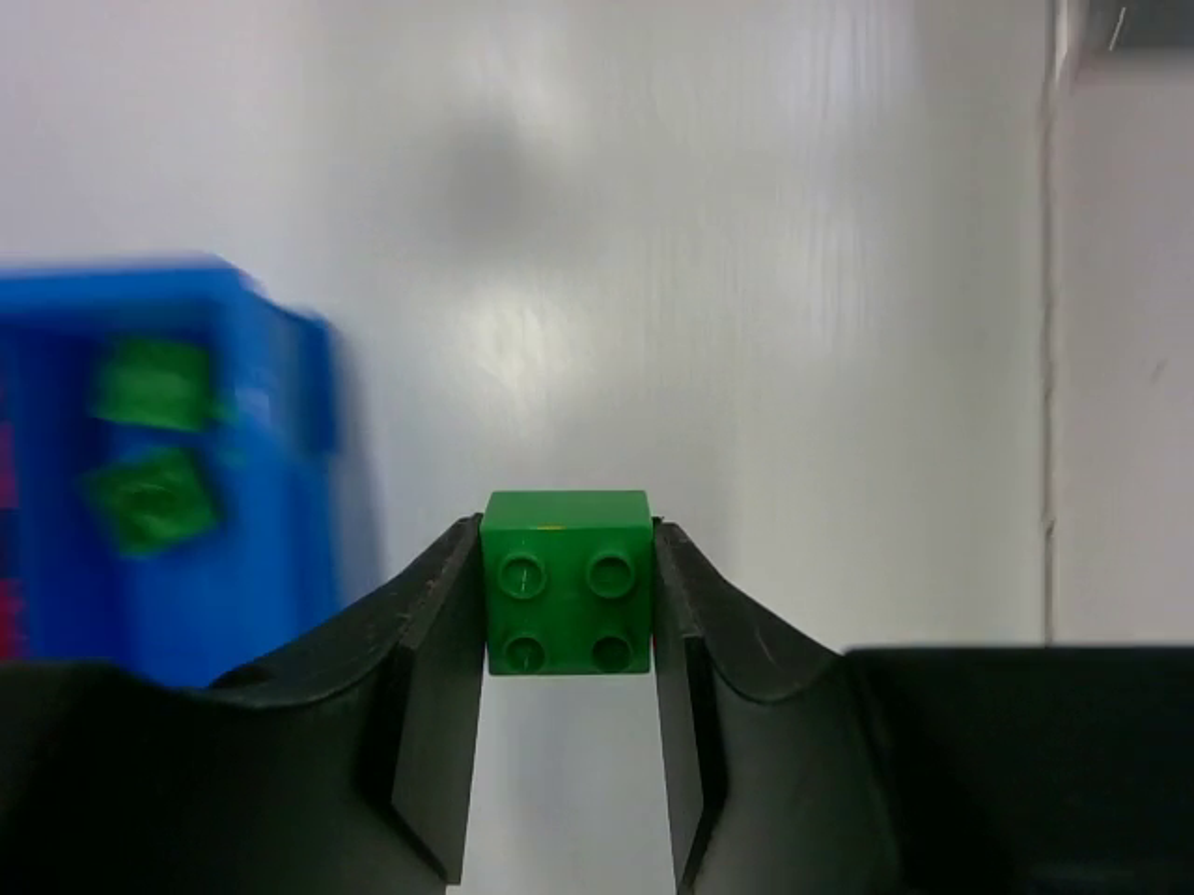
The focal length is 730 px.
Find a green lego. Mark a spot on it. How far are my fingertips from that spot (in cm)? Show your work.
Where the fingertips would meet: at (570, 539), depth ≈ 14.9 cm
Green lego: at (568, 580), depth ≈ 12.6 cm
Ahead = object depth - fingertip depth = 12.6 - 14.9 = -2.3 cm
Right of the fingertips ≈ 0.1 cm
Down from the fingertips ≈ 0.4 cm
Distance = √(ahead² + right² + down²) = √((-2.3)² + 0.1² + 0.4²) = 2.3 cm
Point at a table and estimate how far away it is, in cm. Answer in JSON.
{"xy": [745, 280], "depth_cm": 29.3}
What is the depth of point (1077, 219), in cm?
29.5
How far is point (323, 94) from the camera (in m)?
0.282
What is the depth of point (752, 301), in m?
0.294
